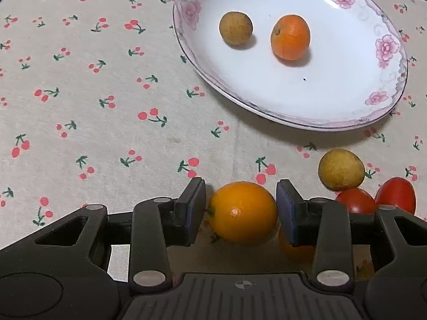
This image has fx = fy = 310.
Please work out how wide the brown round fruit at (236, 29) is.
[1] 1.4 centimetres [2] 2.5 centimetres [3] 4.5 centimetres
[2] 2.5 centimetres
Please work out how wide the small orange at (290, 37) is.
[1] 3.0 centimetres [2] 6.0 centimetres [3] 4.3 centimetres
[1] 3.0 centimetres
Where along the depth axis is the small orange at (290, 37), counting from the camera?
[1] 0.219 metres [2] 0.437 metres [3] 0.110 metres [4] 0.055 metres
[1] 0.219 metres
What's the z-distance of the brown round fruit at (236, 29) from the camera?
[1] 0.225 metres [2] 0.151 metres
[1] 0.225 metres
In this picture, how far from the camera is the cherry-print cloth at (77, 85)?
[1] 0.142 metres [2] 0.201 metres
[2] 0.201 metres
